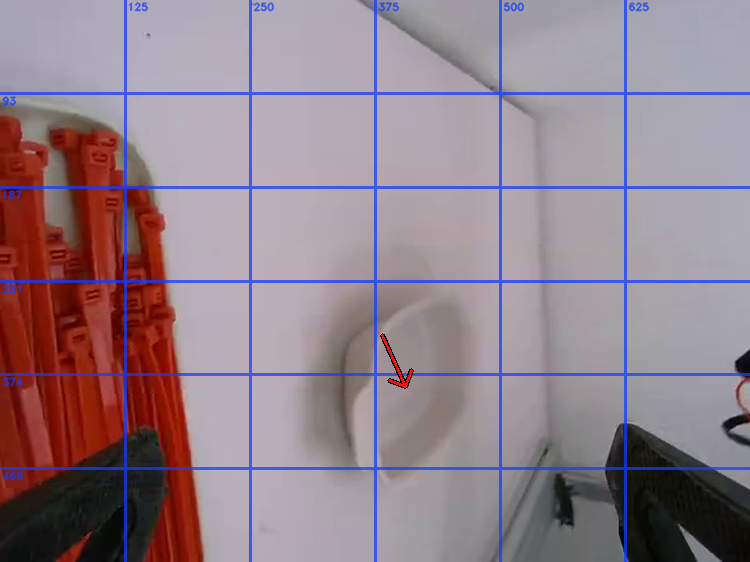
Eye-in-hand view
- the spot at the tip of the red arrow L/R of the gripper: Right
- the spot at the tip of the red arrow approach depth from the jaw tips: 11 inches
